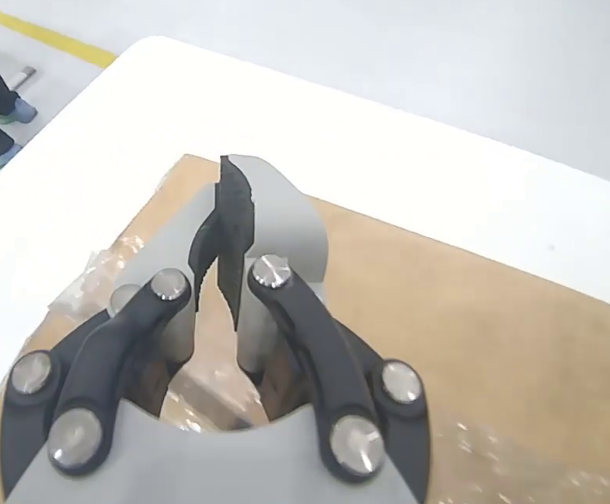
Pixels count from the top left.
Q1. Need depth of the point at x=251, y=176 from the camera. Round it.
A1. 4 inches

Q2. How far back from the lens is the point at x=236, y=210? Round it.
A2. 4 inches

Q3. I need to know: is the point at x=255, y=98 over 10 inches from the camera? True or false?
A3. True

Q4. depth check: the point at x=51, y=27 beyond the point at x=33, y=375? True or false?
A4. True

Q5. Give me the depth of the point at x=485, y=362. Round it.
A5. 7 inches

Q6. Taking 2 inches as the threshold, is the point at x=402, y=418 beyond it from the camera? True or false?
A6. True

